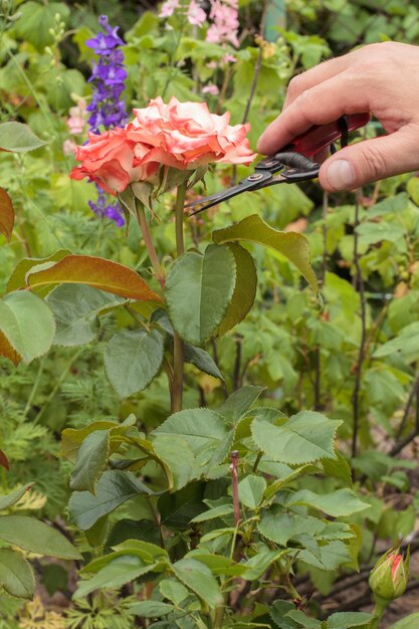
Which is nearer in depth, the purple delphinium flower at pixel [108, 99] or the pruning shears?
Answer: the pruning shears
Compute the depth of the rose stem at pixel [177, 339] in camera coordinates. (Unit: millimeters)
Answer: about 880 mm
Quick question, how long is the reddish-brown leaf at pixel [94, 277]? (Unit: millimeters)
Answer: about 71 mm
Report the longest visible dimension of the purple delphinium flower at pixel [108, 99]. (Unit: millimeters)
Answer: about 161 mm
